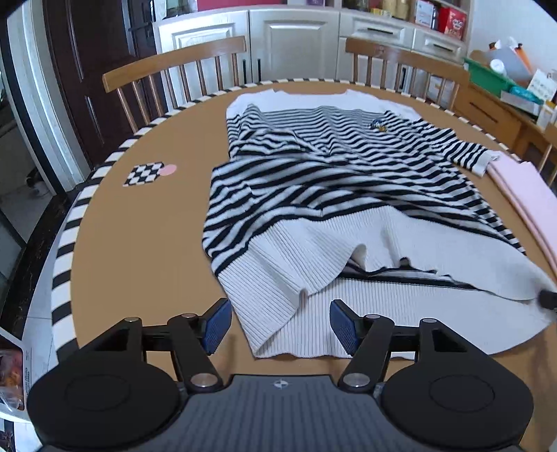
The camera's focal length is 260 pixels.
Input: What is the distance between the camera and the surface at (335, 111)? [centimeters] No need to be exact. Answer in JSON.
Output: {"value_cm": 43}
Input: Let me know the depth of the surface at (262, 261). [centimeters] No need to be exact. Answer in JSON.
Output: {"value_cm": 21}
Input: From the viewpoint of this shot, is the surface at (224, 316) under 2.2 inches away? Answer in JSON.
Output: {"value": false}
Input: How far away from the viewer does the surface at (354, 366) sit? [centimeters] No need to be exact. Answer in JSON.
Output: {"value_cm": 7}
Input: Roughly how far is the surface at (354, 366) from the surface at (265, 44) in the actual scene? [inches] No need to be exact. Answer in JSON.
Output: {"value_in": 51}
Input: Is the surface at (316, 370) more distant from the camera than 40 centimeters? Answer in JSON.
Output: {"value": false}
